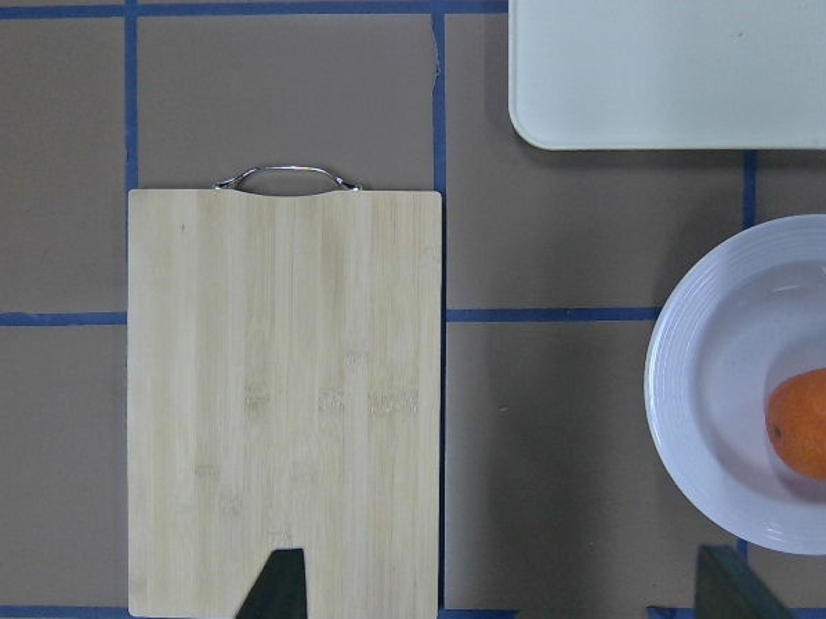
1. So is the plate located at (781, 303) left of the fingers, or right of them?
right
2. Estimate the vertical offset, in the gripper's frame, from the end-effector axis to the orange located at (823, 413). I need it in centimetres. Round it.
down by 3
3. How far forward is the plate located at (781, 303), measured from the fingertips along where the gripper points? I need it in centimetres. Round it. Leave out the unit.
33
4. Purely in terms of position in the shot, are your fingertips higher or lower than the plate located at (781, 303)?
lower
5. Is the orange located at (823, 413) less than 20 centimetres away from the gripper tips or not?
no
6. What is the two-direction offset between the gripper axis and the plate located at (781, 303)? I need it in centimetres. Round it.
right by 23 / up by 4
